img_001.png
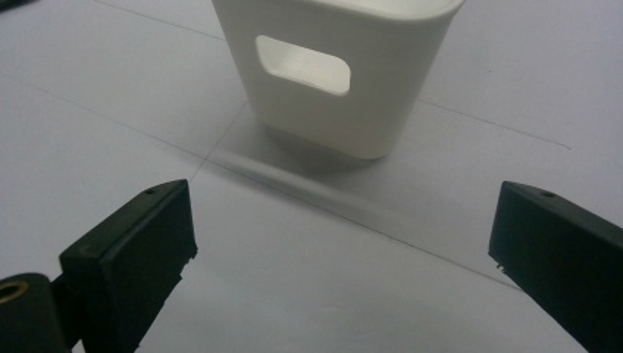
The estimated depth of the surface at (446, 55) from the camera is 22 cm.
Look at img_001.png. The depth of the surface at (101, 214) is 17 cm.
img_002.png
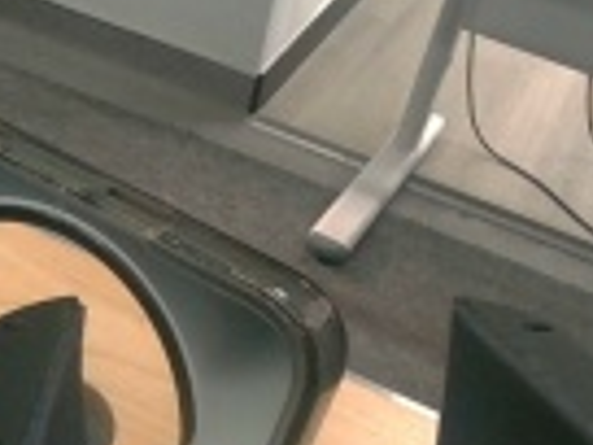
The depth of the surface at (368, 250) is 150 cm.
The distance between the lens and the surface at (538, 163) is 184 cm.
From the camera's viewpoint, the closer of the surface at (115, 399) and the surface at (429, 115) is the surface at (115, 399).
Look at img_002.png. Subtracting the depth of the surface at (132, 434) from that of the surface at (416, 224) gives 127 cm.
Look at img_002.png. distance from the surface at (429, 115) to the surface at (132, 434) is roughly 156 cm
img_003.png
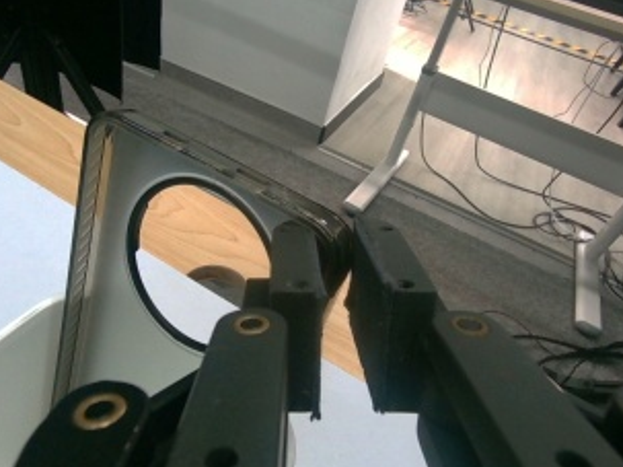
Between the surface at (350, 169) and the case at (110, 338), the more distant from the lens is the surface at (350, 169).
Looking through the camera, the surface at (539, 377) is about 6 cm away.
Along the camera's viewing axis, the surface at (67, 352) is 15 cm out.
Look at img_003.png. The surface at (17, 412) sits 15 cm from the camera.
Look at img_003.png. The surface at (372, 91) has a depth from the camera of 218 cm.
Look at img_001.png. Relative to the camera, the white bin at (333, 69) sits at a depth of 21 cm.
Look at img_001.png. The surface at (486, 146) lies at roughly 18 cm from the camera.
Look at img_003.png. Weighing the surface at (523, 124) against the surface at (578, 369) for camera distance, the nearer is the surface at (578, 369).
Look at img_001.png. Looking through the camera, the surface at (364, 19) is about 10 cm away.
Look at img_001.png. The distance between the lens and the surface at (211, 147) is 19 cm.
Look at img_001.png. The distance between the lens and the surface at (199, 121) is 20 cm.
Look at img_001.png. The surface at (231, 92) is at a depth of 21 cm.
